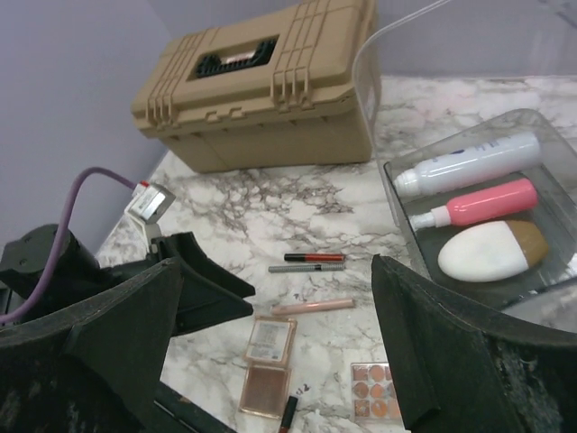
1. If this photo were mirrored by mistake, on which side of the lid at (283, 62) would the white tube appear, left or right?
left
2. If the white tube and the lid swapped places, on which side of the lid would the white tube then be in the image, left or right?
left
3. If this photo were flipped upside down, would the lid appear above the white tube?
no
